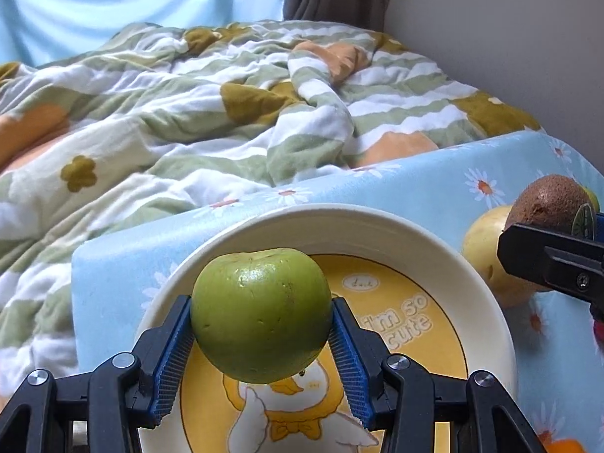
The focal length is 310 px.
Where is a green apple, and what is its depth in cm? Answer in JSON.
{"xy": [262, 310], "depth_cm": 8.9}
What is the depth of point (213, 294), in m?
0.09
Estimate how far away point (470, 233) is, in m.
0.17
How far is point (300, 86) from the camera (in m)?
0.59
